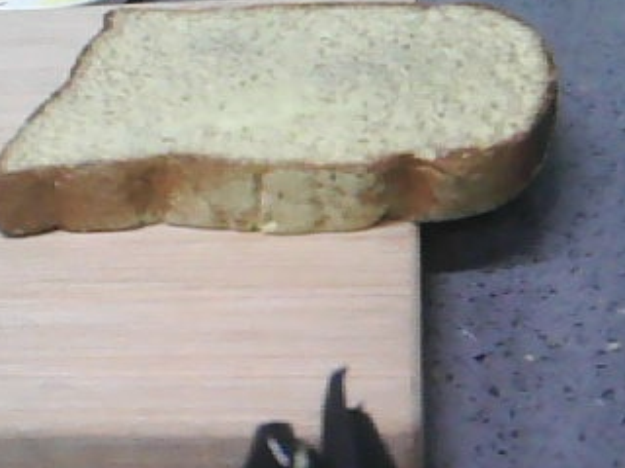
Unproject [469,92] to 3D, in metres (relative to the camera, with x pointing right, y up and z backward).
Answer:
(0.042, 0.038, -0.257)

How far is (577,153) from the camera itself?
0.295 m

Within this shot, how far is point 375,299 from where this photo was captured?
0.698ft

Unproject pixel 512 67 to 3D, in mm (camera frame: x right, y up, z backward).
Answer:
(56, 46, -268)

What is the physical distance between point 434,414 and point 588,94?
0.165 m

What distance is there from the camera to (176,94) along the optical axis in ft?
0.886

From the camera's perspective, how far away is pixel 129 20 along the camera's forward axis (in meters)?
0.323

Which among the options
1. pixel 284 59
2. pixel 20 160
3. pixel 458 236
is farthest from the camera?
pixel 284 59

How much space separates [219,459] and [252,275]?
52mm

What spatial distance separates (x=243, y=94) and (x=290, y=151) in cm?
3.8

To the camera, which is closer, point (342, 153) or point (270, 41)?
point (342, 153)

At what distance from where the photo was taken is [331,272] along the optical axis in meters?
0.223

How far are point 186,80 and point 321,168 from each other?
0.228 feet

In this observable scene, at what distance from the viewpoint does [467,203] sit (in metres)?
0.236

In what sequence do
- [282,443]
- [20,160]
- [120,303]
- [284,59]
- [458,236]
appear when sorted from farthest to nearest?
[284,59]
[458,236]
[20,160]
[120,303]
[282,443]

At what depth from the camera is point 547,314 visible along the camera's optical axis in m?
0.229

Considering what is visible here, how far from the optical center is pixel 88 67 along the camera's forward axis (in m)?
0.292

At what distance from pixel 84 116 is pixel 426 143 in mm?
94

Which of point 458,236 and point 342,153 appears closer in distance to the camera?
point 342,153

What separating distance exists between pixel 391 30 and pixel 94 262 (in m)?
0.123

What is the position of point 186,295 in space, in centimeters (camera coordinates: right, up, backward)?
(-2.9, -1.4, -21.9)

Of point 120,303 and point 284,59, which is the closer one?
point 120,303

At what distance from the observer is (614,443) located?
19.4 centimetres
